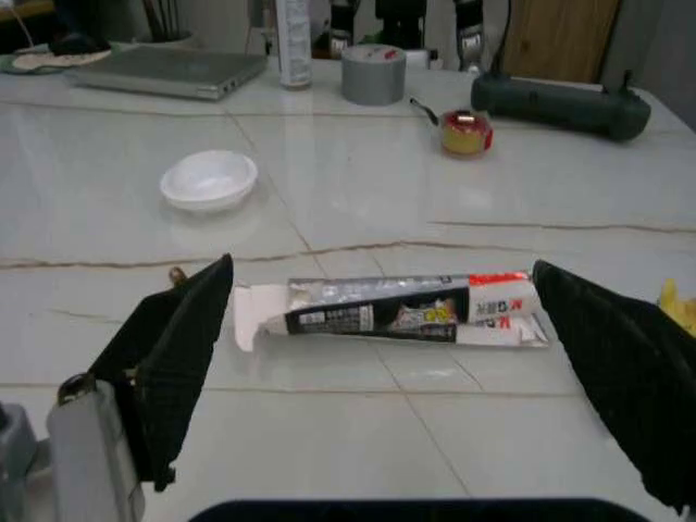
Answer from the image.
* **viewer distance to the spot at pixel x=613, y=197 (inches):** 14.2
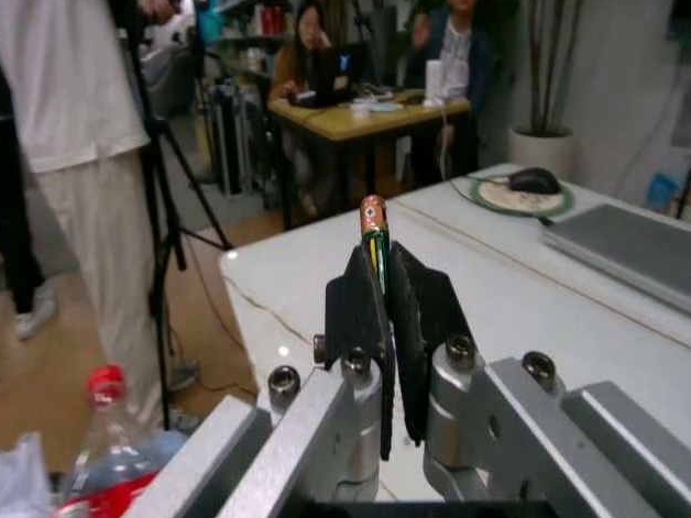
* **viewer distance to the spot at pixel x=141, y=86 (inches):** 43.1
